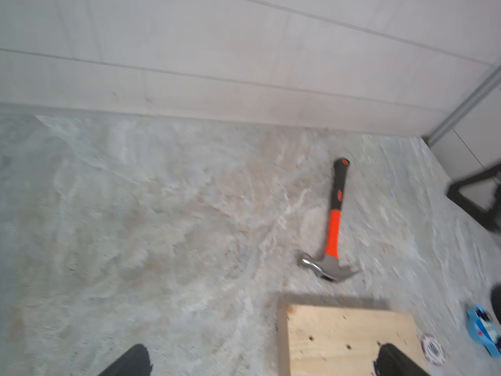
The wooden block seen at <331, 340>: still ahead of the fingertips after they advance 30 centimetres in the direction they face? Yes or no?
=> no
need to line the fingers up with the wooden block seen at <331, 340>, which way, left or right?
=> Right, that's it.
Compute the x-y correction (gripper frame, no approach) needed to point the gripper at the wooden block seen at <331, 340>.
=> Shift 8.4 centimetres to the right and 17.3 centimetres down.
